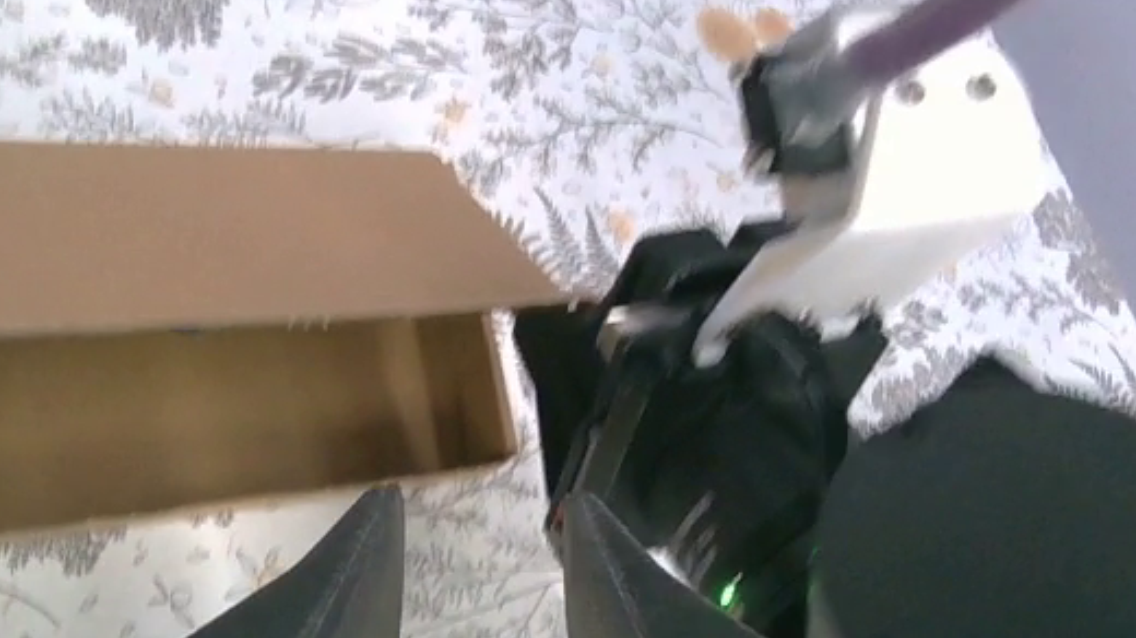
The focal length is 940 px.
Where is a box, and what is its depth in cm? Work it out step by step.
Pixel: (282, 352)
Edges: (180, 509), (189, 149)
Apparent size = sqrt((189 - 180)**2 + (509 - 149)**2) = 360 px
True size ~ 13.0 cm
Depth = focal length * true size / apparent size = 940 * 13.0 / 360 = 33.9 cm
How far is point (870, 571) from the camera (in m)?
0.124
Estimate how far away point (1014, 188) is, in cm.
18.3
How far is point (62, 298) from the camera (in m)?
0.223
